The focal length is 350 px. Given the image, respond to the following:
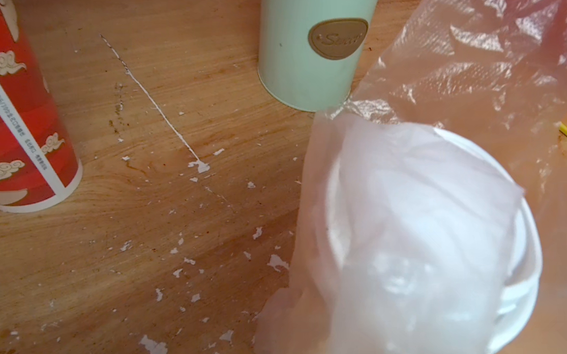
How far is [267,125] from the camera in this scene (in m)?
0.366

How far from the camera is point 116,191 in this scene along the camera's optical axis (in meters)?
0.311

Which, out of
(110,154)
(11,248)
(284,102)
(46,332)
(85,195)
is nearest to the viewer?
(46,332)

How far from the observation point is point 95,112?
350 millimetres

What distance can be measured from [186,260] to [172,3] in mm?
294

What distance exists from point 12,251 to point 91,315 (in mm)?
69

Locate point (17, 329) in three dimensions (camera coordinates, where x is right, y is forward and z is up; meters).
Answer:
(-0.159, 0.254, -0.090)

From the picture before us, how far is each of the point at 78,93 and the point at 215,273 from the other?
198 mm

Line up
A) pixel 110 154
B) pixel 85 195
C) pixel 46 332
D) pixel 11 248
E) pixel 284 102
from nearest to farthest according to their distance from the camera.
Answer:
pixel 46 332, pixel 11 248, pixel 85 195, pixel 110 154, pixel 284 102

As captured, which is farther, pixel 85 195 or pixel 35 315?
pixel 85 195

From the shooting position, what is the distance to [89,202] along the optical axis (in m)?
0.304

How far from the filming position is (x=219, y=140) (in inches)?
13.74

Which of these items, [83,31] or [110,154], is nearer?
[110,154]

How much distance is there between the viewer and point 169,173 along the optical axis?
12.78 inches

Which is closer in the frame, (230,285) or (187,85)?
(230,285)

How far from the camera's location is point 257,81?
0.398 m

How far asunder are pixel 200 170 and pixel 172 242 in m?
0.066

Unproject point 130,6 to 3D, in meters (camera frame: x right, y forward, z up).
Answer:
(-0.155, 0.432, 0.169)

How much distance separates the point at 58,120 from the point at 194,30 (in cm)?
19.7

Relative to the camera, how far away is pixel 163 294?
0.271m

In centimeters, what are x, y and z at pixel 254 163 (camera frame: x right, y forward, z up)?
(-2.3, 33.9, 1.1)

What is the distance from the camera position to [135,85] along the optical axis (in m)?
0.373

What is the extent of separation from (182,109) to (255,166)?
0.287 feet
